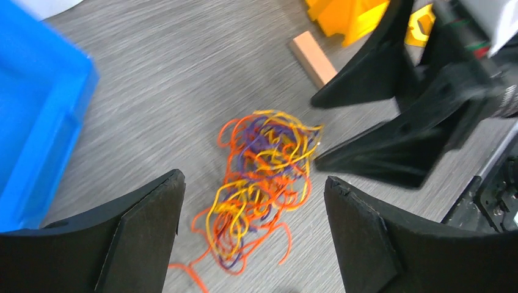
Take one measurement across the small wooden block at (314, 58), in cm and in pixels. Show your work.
Physical size ≈ 2.9 cm
Endpoints: (303, 66), (323, 52)
Apparent size = √((323 − 303)² + (66 − 52)²) = 24 px
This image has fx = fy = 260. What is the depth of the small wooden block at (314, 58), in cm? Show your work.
Depth = focal length × physical size / apparent size = 260 × 2.9 / 24 = 31.4 cm
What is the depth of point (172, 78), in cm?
25.5
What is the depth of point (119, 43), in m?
0.24
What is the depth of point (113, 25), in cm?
24.3
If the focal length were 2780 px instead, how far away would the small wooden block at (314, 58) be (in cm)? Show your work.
Depth = focal length × physical size / apparent size = 2780 × 2.9 / 24 = 335.9 cm
